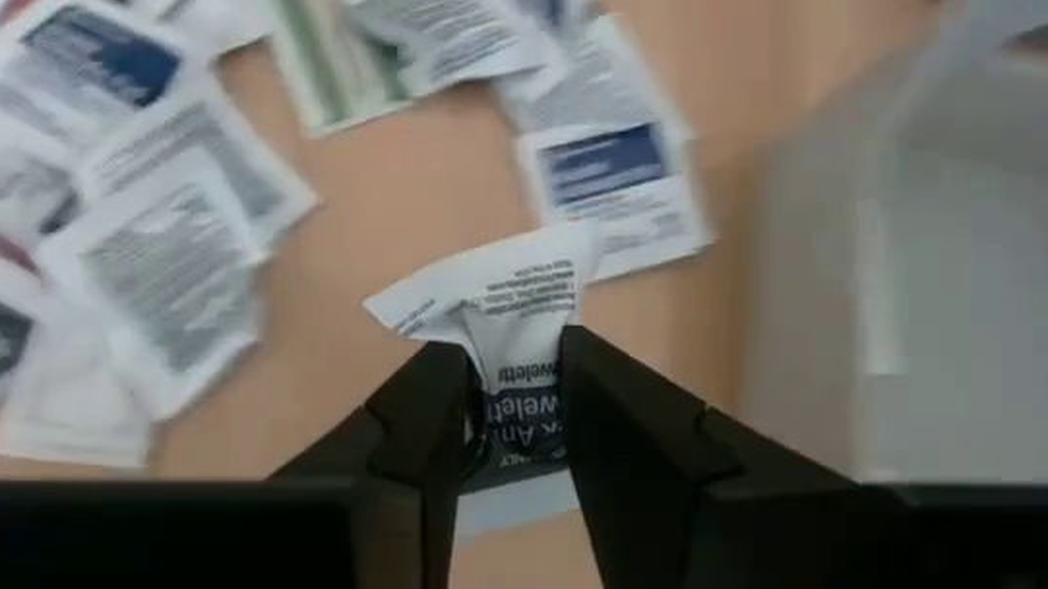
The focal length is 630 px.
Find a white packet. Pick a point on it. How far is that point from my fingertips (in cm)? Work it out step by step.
Where the fingertips would meet: at (509, 347), depth: about 10.9 cm
White packet: at (493, 299), depth: about 10.9 cm
Forward = object depth - fingertip depth = 10.9 - 10.9 = 0.0 cm
Right of the fingertips: about -0.3 cm
Down from the fingertips: about -0.8 cm
Straight-line distance = sqrt(forward^2 + right^2 + down^2) = sqrt(0.0^2 + (-0.3)^2 + (-0.8)^2) = 0.9 cm
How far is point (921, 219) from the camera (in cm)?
20.9
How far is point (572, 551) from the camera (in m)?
0.178
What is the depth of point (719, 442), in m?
0.064
